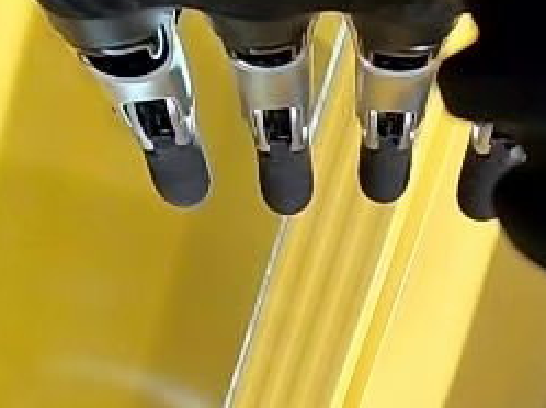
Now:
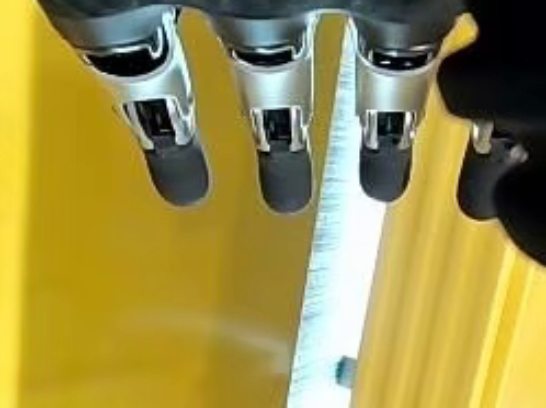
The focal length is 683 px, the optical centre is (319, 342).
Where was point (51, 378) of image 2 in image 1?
out of view
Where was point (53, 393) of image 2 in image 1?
out of view
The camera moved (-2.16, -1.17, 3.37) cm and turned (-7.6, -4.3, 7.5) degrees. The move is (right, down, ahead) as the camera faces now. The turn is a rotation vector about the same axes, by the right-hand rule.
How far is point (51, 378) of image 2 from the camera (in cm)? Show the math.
Match in image 1: out of view, so can't triangulate
Depth by eye ≈ 42.2 cm
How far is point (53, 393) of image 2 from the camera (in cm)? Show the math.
Match in image 1: out of view, so can't triangulate
Depth by eye ≈ 42.6 cm
